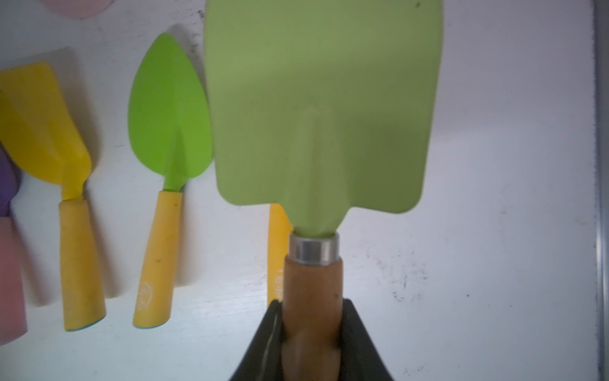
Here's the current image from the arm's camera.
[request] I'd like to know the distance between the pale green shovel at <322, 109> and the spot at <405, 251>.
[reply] Roughly 16.6 centimeters.
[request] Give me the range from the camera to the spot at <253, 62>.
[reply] Roughly 6.9 centimeters.
